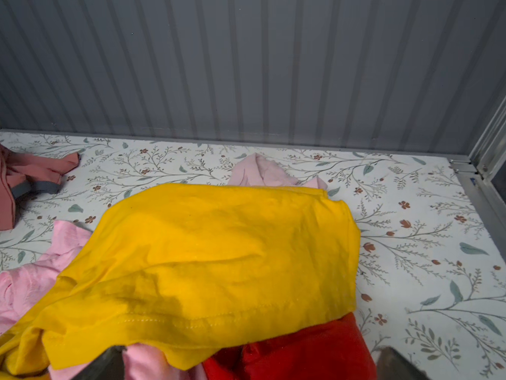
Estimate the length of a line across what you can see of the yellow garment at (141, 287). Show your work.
Physical size ≈ 32.3 cm
Edges: (3, 334), (352, 217)
Size in the image = sqrt((352 - 3)^2 + (334 - 217)^2) = 368 px
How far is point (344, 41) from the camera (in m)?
0.42
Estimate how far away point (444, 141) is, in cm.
50.0
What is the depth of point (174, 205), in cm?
24.1
